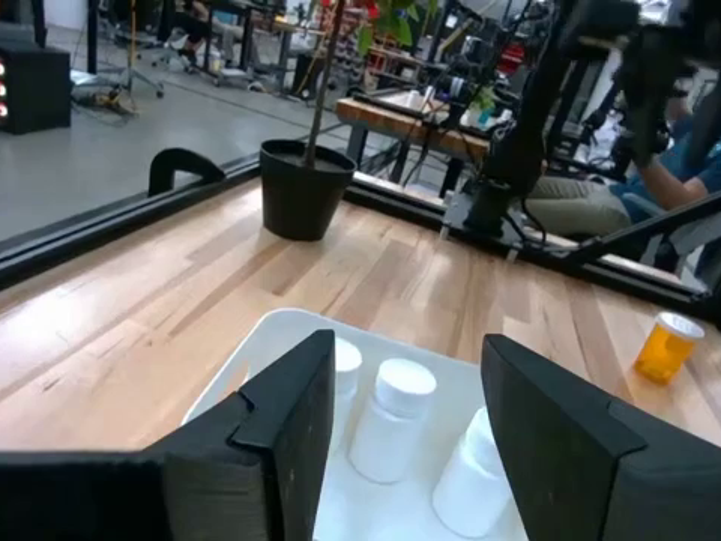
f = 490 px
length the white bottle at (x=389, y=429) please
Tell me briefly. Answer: Around 3.1 inches, longest side.
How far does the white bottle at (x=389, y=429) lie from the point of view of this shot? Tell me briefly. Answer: 11.6 inches or so.
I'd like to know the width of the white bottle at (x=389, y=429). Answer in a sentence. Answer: I'd put it at 1.6 inches.
